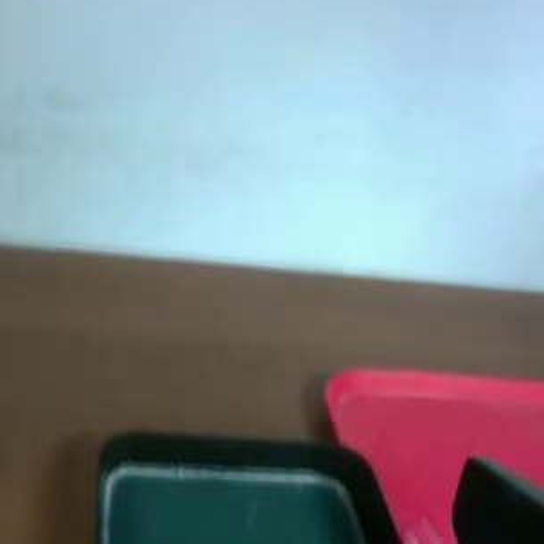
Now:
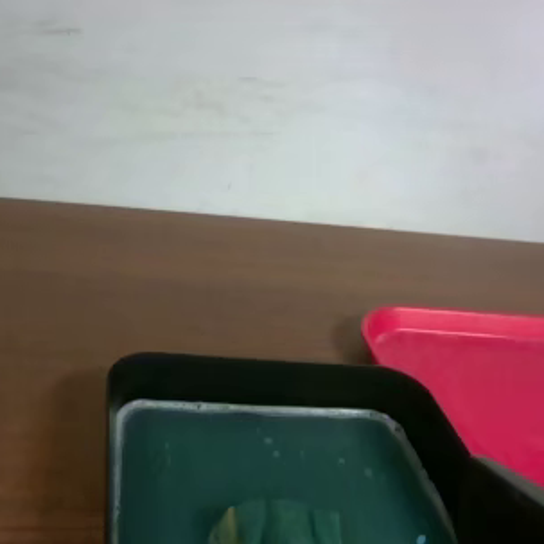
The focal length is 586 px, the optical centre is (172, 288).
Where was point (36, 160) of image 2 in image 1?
[39, 211]
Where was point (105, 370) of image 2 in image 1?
[97, 442]
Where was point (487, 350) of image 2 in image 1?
[437, 411]
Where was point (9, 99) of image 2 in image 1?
[15, 158]
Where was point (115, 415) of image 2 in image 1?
[105, 483]
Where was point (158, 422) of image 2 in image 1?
[142, 490]
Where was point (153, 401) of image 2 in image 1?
[138, 466]
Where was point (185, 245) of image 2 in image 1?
[174, 296]
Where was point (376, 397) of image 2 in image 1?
[328, 468]
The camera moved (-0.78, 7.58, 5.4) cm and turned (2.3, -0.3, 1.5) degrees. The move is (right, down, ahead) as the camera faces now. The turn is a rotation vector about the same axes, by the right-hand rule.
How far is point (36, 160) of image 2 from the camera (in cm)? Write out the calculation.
Same point in image 1: (39, 211)
Lens distortion: small
Without the rotation = (39, 211) rotated by (-2.3, 0.3, -1.5) degrees = (41, 238)
Parallax in y = 238 - 160 = 78 px
Pixels from centre = 238 - 288 = -50 px
Depth = (focal length * move down - pixels from centre * move ahead) / parallax = (586 * 7.58 - (-50) * 5.4) / 78 = (4441.88 - (-270)) / 78 = 4711.88 / 78 = 60.4 cm
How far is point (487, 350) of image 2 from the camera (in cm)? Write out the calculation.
Same point in image 1: (437, 411)
Lens distortion: small
Without the rotation = (437, 411) rotated by (-2.3, 0.3, -1.5) degrees = (447, 429)
Parallax in y = 429 - 350 = 79 px
Pixels from centre = 429 - 288 = 141 px
Depth = (focal length * move down - pixels from centre * move ahead) / parallax = (586 * 7.58 - 141 * 5.4) / 79 = (4441.88 - 761.4) / 79 = 3680.48 / 79 = 46.6 cm
